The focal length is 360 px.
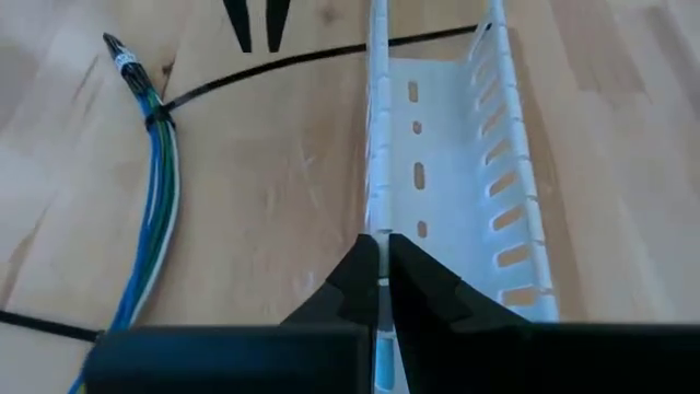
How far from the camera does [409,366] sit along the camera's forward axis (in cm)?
7.9

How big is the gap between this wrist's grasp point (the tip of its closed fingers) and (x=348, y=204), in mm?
79

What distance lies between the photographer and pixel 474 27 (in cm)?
24.6

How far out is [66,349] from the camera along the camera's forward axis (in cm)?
15.4

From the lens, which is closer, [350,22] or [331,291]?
[331,291]

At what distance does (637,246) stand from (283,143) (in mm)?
191

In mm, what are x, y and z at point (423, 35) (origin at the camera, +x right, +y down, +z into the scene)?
(50, -112, 243)

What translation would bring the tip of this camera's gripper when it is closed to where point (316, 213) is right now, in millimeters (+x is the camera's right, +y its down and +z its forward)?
(-29, -10, 74)

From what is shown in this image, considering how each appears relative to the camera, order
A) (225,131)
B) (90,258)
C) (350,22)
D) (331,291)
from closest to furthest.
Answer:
(331,291), (90,258), (225,131), (350,22)

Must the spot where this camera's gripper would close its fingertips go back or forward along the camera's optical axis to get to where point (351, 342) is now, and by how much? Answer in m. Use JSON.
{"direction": "back", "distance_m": 0.075}

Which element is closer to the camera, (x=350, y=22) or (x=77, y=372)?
(x=77, y=372)

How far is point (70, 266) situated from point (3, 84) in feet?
0.478

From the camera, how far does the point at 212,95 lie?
22.0 cm

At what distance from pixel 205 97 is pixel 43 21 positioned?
149 mm

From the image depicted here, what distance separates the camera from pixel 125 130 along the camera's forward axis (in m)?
0.208

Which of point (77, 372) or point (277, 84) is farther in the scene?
point (277, 84)

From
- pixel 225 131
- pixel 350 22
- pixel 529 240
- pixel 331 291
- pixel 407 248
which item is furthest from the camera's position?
pixel 350 22

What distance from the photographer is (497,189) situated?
174 mm

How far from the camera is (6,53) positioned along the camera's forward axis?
9.34 inches

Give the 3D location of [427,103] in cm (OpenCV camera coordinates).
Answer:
(4.4, -5.6, 20.8)

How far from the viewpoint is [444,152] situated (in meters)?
0.193

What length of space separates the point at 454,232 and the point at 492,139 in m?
0.053

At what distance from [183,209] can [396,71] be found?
147 mm

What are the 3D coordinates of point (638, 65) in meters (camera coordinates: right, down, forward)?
(0.189, -0.088, 0.231)

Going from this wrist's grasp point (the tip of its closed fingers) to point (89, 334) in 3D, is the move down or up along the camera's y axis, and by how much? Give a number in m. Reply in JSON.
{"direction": "down", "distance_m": 0.042}

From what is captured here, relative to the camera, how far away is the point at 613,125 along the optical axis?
20.9cm

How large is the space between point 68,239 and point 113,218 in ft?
0.075
